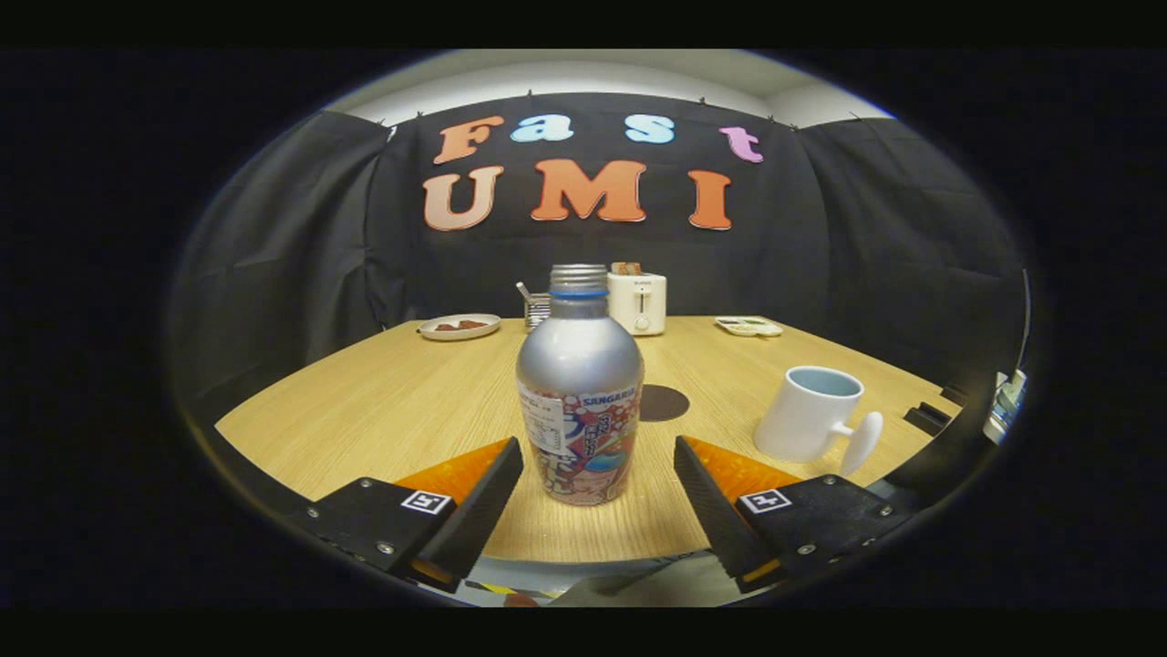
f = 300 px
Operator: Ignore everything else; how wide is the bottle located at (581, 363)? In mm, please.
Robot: 60
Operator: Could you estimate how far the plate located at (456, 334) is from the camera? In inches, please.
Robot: 24.2
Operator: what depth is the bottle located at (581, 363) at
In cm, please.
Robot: 12.7
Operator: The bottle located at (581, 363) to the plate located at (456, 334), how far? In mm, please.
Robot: 568
